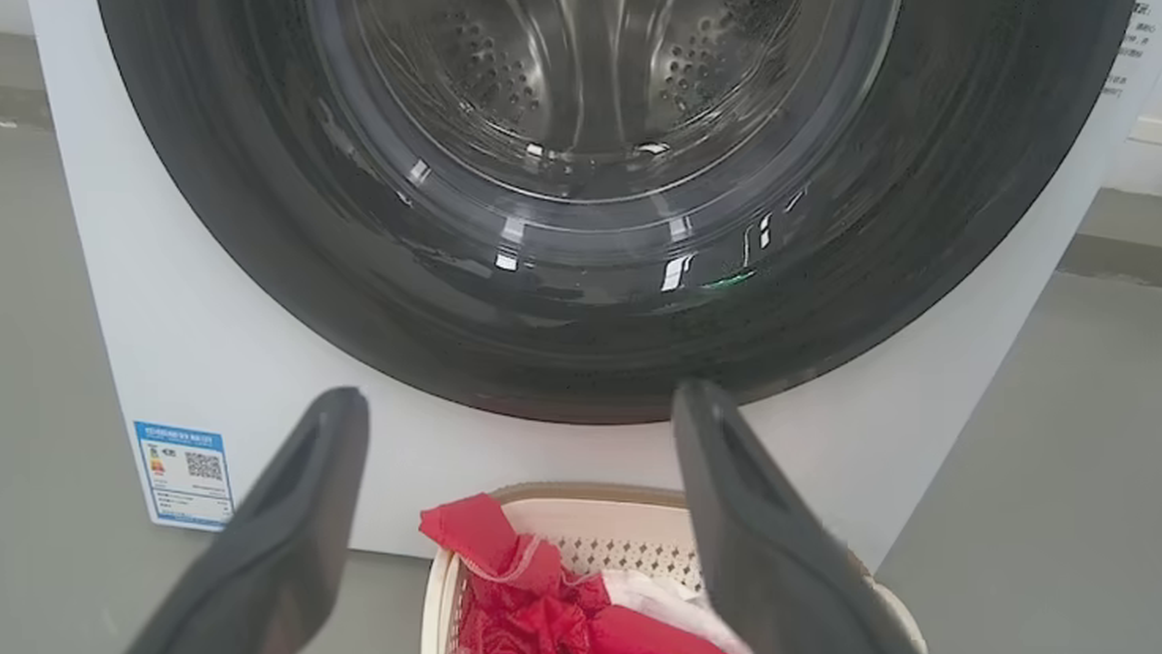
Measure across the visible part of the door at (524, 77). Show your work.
Actual size ≈ 47.7 cm
Edge pixels: (123, 77), (1098, 77)
Size in pixels = 1098 - 123 = 975 px
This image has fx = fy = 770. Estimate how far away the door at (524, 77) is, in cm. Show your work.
Depth = focal length × actual size / size in pixels = 770 × 47.7 / 975 = 37.7 cm
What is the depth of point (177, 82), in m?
0.390
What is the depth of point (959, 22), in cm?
35.8
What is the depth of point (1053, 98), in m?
0.358
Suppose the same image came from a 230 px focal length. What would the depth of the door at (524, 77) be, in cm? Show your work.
Depth = focal length × actual size / size in pixels = 230 × 47.7 / 975 = 11.3 cm
